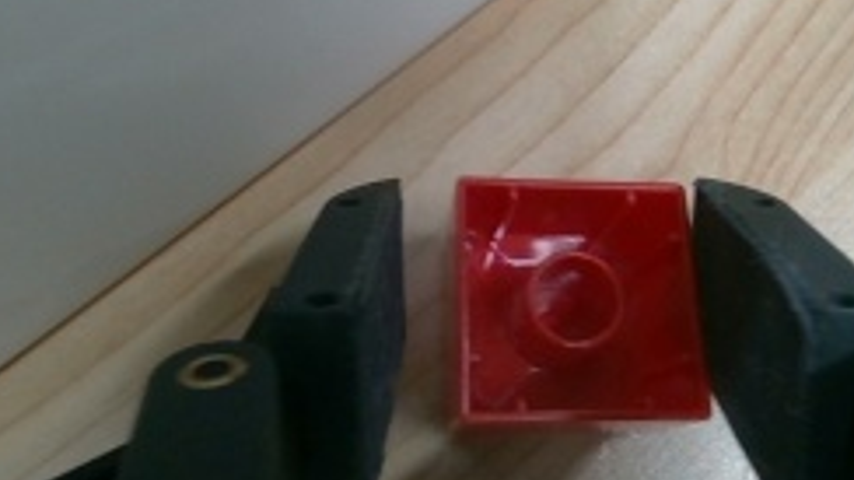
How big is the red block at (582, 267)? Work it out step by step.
Real size ≈ 2.7 cm
Edges: (582, 183), (582, 418)
Size in pixels = 418 - 183 = 235 px
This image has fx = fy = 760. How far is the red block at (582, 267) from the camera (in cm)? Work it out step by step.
Depth = focal length × real size / size in pixels = 760 × 2.7 / 235 = 8.7 cm
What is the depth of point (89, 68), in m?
0.065
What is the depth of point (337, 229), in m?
0.086
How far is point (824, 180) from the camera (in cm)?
13.4
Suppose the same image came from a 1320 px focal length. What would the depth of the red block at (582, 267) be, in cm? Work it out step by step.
Depth = focal length × real size / size in pixels = 1320 × 2.7 / 235 = 15.2 cm
